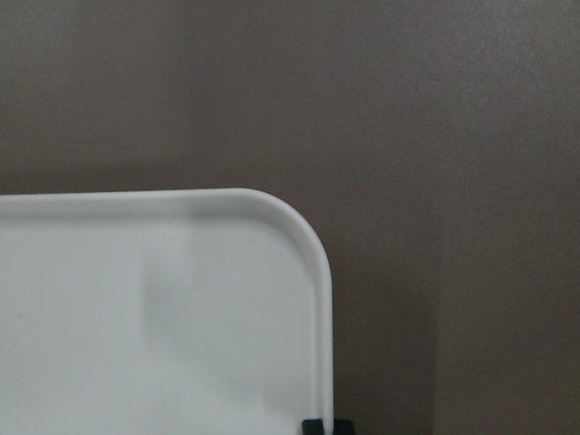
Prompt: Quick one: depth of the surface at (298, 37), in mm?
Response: The surface at (298, 37) sits 181 millimeters from the camera.

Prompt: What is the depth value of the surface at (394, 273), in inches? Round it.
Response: The depth of the surface at (394, 273) is 7 inches.

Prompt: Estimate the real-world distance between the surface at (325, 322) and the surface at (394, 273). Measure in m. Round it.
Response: Between the surface at (325, 322) and the surface at (394, 273), the distance is 0.04 meters.

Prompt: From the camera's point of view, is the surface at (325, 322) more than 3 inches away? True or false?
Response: True.

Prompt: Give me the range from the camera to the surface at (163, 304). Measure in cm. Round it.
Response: From the viewpoint of this photo, the surface at (163, 304) is 17 centimeters away.

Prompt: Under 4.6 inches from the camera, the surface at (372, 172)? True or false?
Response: False.

